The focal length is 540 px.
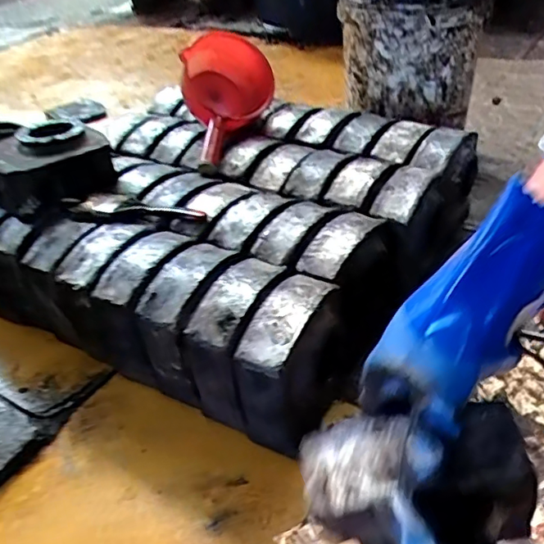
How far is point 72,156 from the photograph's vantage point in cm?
75.4

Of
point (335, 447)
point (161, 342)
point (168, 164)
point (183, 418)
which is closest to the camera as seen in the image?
point (335, 447)

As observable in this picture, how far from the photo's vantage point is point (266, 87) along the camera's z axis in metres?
0.88

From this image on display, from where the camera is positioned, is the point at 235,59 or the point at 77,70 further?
the point at 77,70

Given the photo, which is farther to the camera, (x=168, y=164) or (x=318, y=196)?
(x=168, y=164)

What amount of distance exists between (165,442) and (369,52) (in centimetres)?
71.2

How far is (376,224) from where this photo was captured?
0.70 metres

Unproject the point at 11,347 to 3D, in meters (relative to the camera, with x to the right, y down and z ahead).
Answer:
(-0.394, 0.115, 0.811)

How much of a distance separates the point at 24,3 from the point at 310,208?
117.5cm

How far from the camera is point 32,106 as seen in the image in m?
1.33

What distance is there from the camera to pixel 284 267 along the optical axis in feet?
2.19

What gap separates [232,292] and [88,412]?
26.8cm

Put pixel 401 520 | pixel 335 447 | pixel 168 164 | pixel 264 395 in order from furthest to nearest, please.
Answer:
1. pixel 168 164
2. pixel 264 395
3. pixel 335 447
4. pixel 401 520

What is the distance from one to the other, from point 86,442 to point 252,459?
21.2 centimetres

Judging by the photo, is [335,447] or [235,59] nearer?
[335,447]

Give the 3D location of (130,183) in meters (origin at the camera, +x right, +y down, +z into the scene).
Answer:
(-0.211, -0.132, 0.802)

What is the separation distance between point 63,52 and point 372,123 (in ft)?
2.94

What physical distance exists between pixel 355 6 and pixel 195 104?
310mm

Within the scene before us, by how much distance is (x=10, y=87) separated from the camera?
4.606ft

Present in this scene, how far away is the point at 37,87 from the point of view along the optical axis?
4.365ft

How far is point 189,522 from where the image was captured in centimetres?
59.2

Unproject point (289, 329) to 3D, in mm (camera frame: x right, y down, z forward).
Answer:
(19, 61, 569)

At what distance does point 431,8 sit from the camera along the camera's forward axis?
33.69 inches
